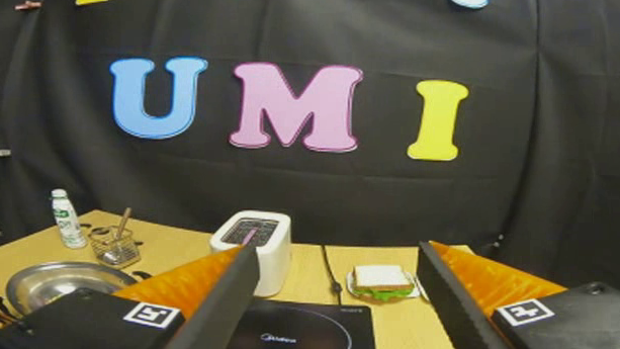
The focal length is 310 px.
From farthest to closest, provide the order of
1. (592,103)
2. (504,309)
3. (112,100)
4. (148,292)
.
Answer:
(112,100), (592,103), (148,292), (504,309)

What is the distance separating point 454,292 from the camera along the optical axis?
94 mm

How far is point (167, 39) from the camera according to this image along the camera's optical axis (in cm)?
83.7

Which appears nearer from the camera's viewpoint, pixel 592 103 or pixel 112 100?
pixel 592 103

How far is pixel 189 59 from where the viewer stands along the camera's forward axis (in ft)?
2.811

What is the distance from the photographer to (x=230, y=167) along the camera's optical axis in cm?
92.9

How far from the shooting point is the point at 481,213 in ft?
2.953

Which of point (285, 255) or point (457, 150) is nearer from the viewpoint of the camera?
point (285, 255)

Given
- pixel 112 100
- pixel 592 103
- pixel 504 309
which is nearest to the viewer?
pixel 504 309

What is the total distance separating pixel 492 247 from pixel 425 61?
771 millimetres

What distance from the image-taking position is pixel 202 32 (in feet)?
2.720

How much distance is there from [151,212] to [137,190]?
10.5cm

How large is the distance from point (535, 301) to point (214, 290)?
112mm

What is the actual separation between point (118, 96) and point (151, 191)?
391 mm

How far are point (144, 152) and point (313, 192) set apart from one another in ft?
1.965

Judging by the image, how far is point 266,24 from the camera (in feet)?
2.658

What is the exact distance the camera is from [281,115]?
0.874 m

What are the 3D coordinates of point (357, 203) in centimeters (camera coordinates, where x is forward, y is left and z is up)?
(91.6, -14.1, -10.1)

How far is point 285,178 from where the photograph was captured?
3.017ft

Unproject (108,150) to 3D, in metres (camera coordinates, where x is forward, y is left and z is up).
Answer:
(0.907, 0.728, 0.072)

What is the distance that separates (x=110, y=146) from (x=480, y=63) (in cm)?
128.3

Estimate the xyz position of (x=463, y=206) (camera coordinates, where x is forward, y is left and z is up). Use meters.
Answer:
(0.896, -0.490, -0.130)

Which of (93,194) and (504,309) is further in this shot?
(93,194)
